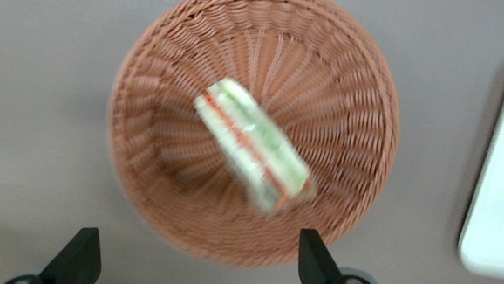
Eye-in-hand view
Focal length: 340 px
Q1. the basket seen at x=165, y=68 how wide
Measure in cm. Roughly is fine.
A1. about 29 centimetres

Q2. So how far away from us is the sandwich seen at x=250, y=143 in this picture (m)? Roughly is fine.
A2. about 0.30 metres

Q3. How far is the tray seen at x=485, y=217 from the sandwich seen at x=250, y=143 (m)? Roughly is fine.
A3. about 0.33 metres

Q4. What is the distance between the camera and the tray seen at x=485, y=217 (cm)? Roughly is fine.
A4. about 41 centimetres

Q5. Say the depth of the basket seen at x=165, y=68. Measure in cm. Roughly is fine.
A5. about 36 centimetres

